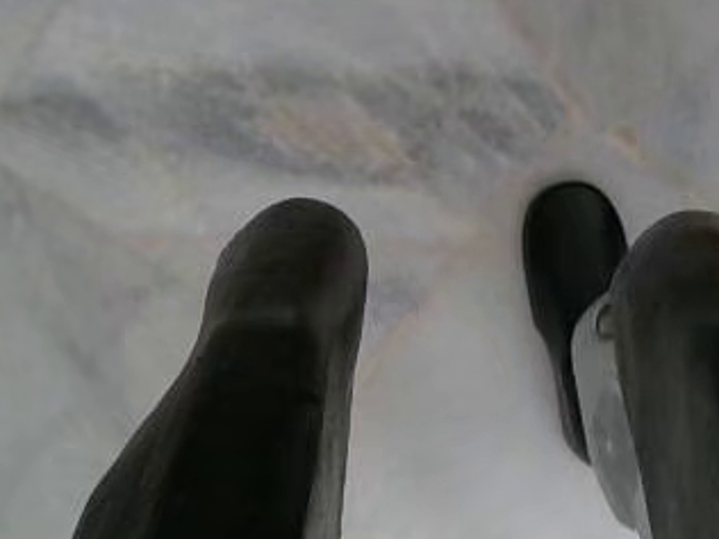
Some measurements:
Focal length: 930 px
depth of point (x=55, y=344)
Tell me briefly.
680 mm.

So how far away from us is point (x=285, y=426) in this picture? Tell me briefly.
About 66 mm from the camera.

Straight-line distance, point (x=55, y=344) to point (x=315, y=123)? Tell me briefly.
It's about 244 mm.

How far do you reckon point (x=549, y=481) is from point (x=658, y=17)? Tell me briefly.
331 mm

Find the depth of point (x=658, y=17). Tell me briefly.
It's 605 mm away.

